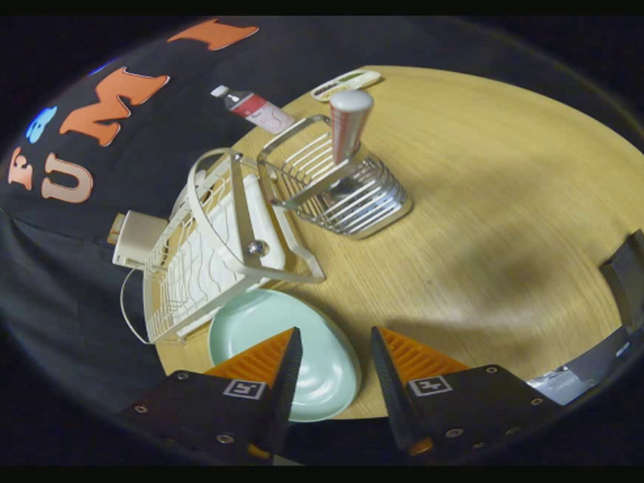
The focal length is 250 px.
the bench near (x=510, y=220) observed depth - 0.169 m.
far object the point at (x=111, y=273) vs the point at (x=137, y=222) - The point at (x=111, y=273).
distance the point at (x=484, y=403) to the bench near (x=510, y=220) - 0.179 m.
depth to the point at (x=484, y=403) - 0.053 m.
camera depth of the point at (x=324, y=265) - 0.280 m.
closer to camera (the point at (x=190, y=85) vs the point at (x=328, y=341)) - The point at (x=328, y=341).
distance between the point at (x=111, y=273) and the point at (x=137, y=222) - 0.465 m.
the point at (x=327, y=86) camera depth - 0.451 m.
